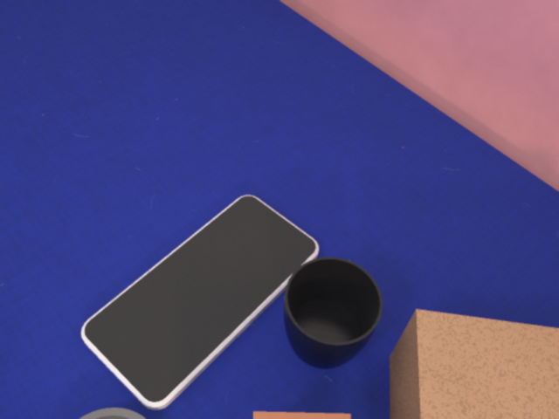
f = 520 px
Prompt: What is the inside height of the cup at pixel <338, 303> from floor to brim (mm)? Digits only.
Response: 40

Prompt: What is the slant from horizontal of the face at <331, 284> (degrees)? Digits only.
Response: 84

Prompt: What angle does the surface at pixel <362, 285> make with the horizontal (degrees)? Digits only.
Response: 88

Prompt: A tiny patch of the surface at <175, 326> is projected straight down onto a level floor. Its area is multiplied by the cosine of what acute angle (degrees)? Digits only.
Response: 0

